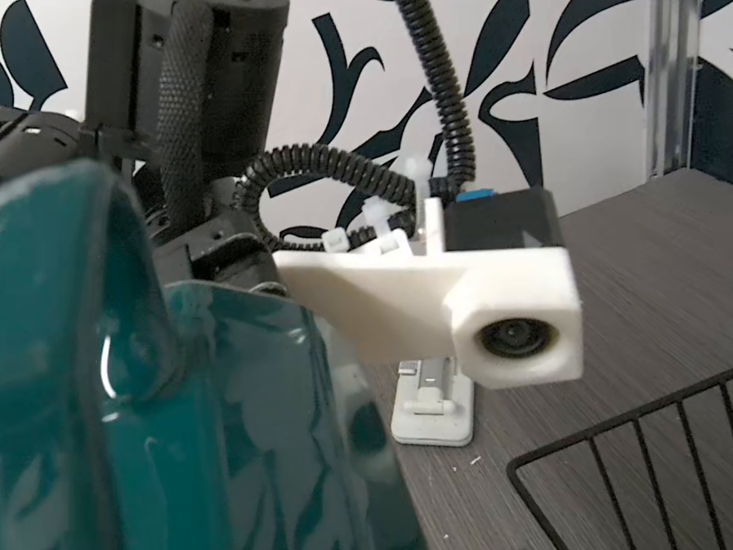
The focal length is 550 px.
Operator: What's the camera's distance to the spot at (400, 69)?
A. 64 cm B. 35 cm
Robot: A
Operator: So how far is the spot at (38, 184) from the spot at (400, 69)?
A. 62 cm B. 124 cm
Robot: A
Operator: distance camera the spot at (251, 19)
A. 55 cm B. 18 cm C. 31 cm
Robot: B
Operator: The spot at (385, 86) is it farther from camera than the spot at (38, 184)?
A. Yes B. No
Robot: A
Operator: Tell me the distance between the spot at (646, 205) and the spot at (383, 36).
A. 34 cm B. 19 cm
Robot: A
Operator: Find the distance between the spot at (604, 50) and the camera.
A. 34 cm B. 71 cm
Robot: B
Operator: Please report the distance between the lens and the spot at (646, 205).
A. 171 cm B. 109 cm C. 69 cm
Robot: C
